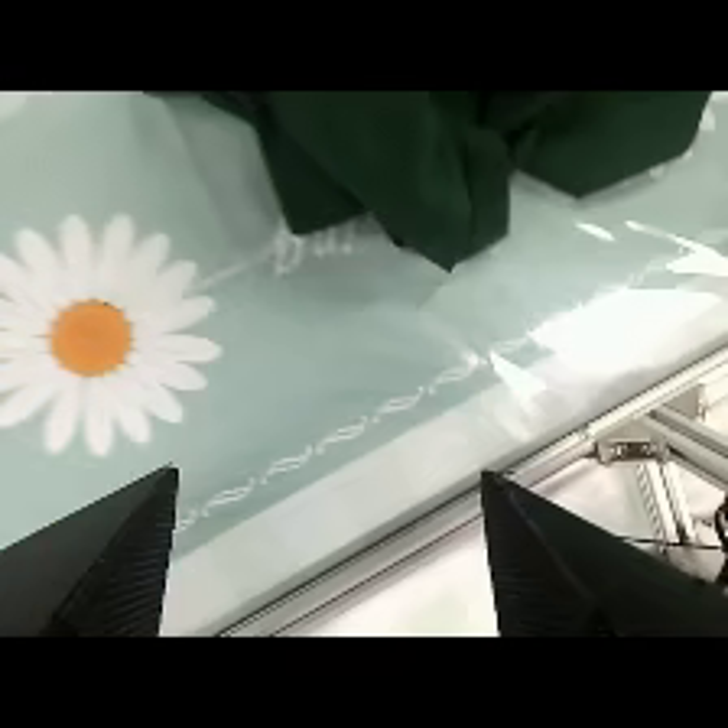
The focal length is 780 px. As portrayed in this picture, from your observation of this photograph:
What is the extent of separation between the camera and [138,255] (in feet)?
1.205

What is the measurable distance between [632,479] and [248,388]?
10.10 inches

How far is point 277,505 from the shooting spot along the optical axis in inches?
16.81

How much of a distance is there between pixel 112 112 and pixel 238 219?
2.90 inches

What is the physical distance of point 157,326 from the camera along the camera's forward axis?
379 millimetres

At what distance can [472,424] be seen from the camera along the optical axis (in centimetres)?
45.0

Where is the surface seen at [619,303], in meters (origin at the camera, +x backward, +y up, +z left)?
(-0.456, 0.043, -0.163)

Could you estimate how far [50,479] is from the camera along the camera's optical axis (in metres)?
0.386

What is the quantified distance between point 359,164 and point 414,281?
97 mm

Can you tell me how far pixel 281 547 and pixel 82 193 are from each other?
0.213 m

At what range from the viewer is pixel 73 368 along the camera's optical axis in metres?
0.373

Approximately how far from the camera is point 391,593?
1.528 ft

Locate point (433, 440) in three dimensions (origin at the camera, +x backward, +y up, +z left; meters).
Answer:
(-0.445, -0.036, -0.054)

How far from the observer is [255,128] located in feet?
1.188

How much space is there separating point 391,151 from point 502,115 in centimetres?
8.8

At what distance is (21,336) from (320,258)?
0.484 ft

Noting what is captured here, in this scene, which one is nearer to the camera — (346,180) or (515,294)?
(346,180)

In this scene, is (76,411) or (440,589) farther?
(440,589)

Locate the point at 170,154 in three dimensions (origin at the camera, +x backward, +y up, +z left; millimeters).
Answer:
(-360, 103, 78)

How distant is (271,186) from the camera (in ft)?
1.238

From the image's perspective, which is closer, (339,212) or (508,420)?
(339,212)
